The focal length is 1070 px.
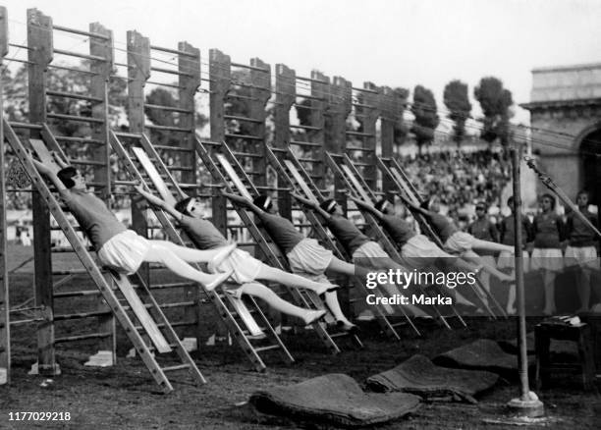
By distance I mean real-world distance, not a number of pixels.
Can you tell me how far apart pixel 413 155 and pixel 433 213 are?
54552 millimetres

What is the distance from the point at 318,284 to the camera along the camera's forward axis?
12531 millimetres

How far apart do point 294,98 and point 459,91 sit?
59366 millimetres

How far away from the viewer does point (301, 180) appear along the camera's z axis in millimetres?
14508

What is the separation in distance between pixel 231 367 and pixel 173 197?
200 centimetres

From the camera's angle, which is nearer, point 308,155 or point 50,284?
point 50,284

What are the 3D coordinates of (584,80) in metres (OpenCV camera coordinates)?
(9.59, -4.52, 36.09)

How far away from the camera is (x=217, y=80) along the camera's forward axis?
43.6 ft

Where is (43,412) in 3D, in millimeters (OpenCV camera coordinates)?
(-2038, 1570, 8492)

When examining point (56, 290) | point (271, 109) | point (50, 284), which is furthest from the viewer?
point (271, 109)

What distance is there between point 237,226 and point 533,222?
5.50 m

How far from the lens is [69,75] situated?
3438 centimetres

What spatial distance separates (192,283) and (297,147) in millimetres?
30547

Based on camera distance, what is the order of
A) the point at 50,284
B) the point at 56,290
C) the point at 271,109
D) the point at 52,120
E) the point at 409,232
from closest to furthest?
the point at 50,284 < the point at 409,232 < the point at 56,290 < the point at 52,120 < the point at 271,109

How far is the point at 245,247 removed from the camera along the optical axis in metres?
31.0

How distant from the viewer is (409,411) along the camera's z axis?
27.8ft

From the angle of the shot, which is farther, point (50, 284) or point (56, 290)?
point (56, 290)

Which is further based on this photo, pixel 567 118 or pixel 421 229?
pixel 567 118

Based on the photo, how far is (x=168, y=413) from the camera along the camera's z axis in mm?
8656

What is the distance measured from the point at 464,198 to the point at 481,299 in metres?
28.9

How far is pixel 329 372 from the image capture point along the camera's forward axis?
1109 cm

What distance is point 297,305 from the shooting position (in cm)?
1288

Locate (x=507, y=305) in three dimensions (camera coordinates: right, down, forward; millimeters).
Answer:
(3196, 1404, 16547)
